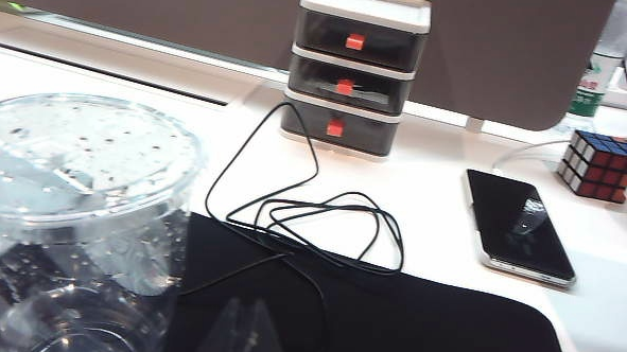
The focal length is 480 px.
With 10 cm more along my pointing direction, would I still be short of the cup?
No.
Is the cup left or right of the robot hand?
Left.
